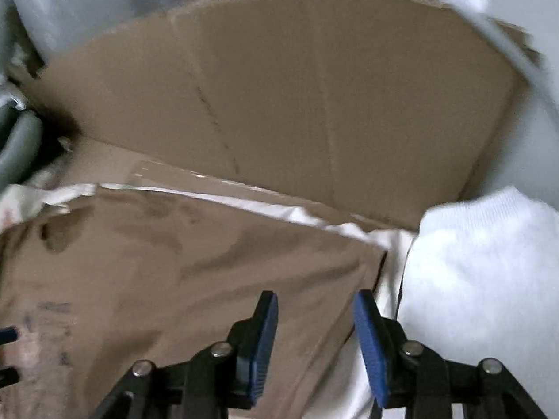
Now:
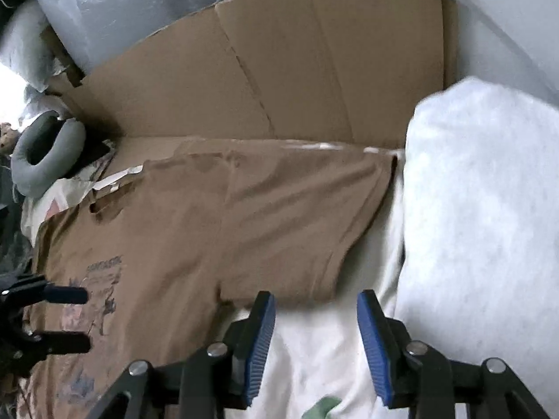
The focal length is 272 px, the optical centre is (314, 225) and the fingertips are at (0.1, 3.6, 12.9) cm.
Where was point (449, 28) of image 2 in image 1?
[504, 117]
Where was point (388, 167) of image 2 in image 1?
[374, 265]
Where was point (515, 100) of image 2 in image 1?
[553, 233]
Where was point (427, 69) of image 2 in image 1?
[453, 158]
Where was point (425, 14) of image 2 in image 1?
[479, 89]
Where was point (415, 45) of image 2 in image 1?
[449, 129]
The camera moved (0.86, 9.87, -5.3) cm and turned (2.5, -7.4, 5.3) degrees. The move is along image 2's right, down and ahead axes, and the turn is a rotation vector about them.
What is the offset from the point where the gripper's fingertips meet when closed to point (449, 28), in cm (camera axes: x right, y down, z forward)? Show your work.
Same point in image 1: (504, 117)
Lens distortion: too large to triangulate
Estimated depth ≈ 16.7 cm
Right of the camera ≈ 11.6 cm
Down from the camera ≈ -17.2 cm
From the fingertips = (right, down, depth) - fingertips = (11.6, -17.2, 16.7) - (0.1, 3.6, 12.9) = (11.5, -20.8, 3.8) cm
Between the fingers? no
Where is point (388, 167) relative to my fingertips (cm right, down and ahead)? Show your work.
Same point in image 1: (374, 265)
Lens distortion: small
Corrected for the turn = (374, 265) rotated by (-2.5, 7.4, -5.3) degrees = (417, 271)
Parallax in y = 271 - 167 = 104 px
Pixels from centre = 271 - 225 = 46 px
Depth = (focal length * move down - pixels from centre * move ahead) / parallax = (272 * 9.87 - 46 * (-5.3)) / 104 = (2684.64 - (-243.8)) / 104 = 2928.44 / 104 = 28.2 cm
Right of the camera ≈ 7.9 cm
Down from the camera ≈ -6.3 cm
From the fingertips = (right, down, depth) - fingertips = (7.9, -6.3, 28.2) - (0.1, 3.6, 12.9) = (7.8, -9.9, 15.3) cm
Between the fingers? no
